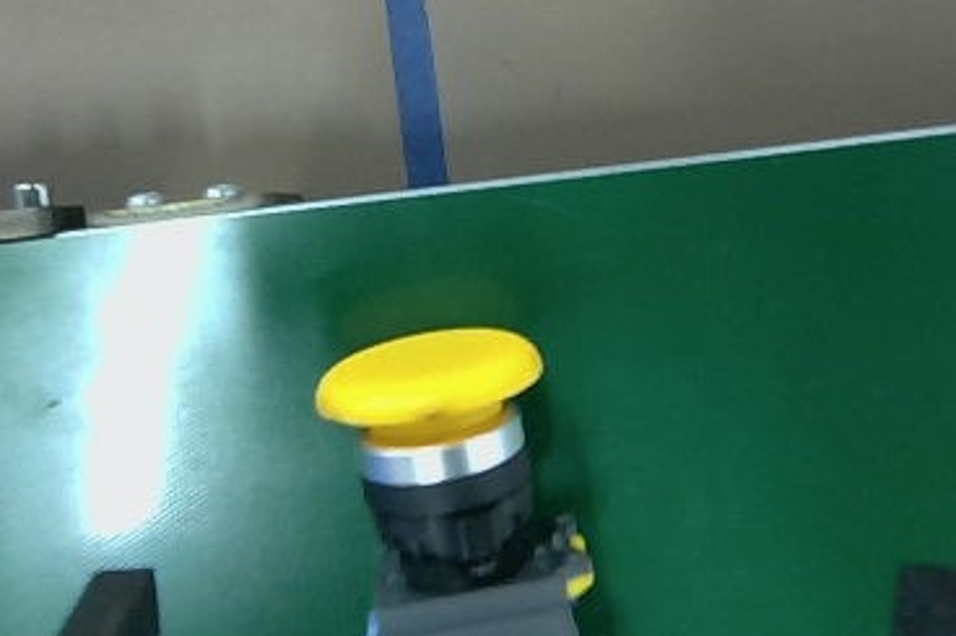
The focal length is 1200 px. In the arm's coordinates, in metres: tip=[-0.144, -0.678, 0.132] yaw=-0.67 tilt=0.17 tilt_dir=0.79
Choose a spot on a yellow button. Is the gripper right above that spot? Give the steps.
Yellow button: at (427, 388)
Spot straight below the gripper: (511, 502)
Offset right in the image ≈ -0.014 m
Offset up in the image ≈ 0.021 m
Image right, in the arm's axes = (cos(yaw), sin(yaw)) = (cos(-0.67), sin(-0.67)) = (0.784, -0.621)
Image up, in the arm's axes = (-sin(yaw), cos(yaw)) = (0.621, 0.784)
Move = offset right × image right + offset up × image up = -0.014 × (0.784, -0.621) + 0.021 × (0.621, 0.784) = (0.002, 0.025) m
Target = tip + move = (-0.144, -0.678) + (0.002, 0.025) = (-0.142, -0.653) m
Length of the move = √(0.002² + 0.025²) = 0.025 m
Lined up (within 0.02 m)? 0.025 ≥ 0.02, so no
